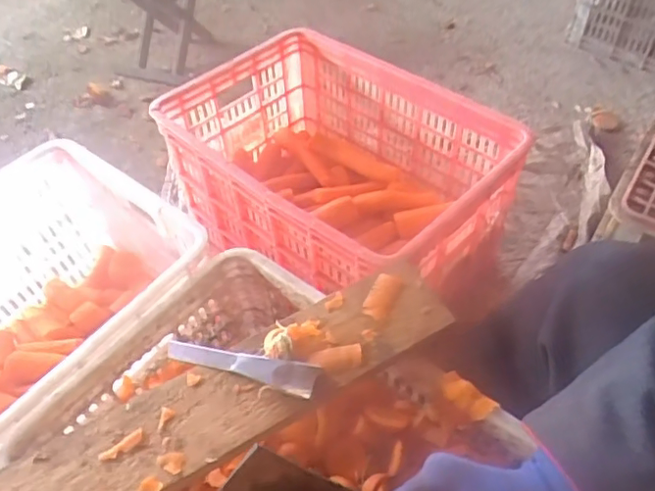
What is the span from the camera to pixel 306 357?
0.57m

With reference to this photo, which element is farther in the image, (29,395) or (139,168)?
(139,168)

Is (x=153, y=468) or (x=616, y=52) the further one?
(x=616, y=52)

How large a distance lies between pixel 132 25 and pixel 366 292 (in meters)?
1.42

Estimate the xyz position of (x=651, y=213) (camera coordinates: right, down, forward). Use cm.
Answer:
(40.6, -4.0, 70.3)

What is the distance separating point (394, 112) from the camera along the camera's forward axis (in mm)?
990

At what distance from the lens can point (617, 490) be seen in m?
0.35

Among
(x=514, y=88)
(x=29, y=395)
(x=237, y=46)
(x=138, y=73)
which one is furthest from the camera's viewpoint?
(x=237, y=46)

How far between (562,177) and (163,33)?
121.4 centimetres

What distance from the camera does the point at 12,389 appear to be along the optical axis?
82.6cm

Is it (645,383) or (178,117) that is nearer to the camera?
(645,383)

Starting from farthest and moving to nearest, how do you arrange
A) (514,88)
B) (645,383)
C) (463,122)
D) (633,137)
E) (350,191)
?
1. (514,88)
2. (633,137)
3. (350,191)
4. (463,122)
5. (645,383)

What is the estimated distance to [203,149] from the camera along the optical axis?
0.82m

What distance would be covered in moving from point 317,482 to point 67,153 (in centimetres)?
70.6

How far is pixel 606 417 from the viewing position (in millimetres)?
370

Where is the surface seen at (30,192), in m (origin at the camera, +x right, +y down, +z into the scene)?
(-0.459, -0.082, 0.868)

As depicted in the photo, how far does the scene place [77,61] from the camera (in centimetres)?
152.3

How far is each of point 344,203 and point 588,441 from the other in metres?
0.67

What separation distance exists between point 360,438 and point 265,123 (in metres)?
0.70

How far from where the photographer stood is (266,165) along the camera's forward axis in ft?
3.66

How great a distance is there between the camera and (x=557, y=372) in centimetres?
47.9

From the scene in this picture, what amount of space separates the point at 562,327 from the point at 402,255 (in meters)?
0.24

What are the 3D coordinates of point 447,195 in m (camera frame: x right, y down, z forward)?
(0.213, -0.088, 0.993)
